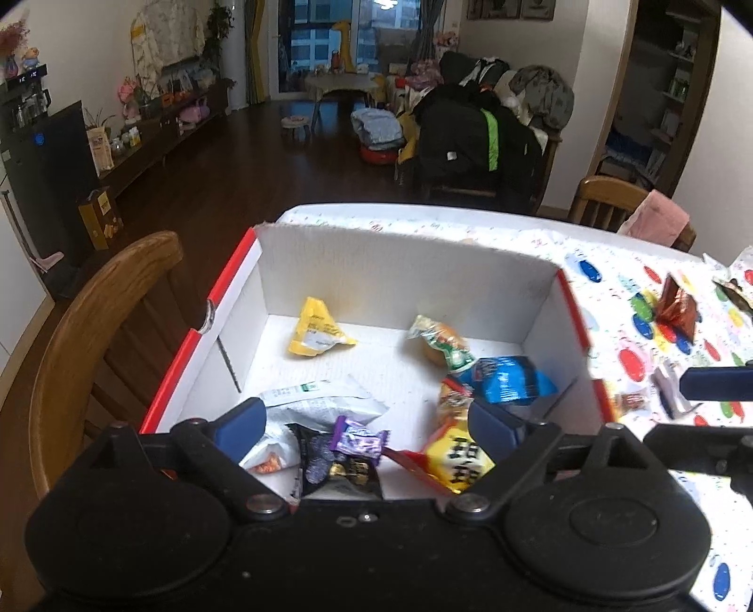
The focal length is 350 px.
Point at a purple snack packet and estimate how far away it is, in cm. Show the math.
Location: (351, 438)
Edge pixels: (333, 431), (382, 448)
Size in the image = sqrt((382 - 333)^2 + (448 - 431)^2) = 52 px
True size: about 3.6 cm
Distance from the camera = focal length * true size / size in the image = 350 * 3.6 / 52 = 24.2 cm
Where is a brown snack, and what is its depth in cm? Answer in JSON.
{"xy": [670, 300], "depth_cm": 37.7}
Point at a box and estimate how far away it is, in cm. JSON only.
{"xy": [100, 215], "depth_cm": 147.4}
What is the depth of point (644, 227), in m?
0.76
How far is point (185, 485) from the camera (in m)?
0.06
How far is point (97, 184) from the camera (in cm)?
148.5
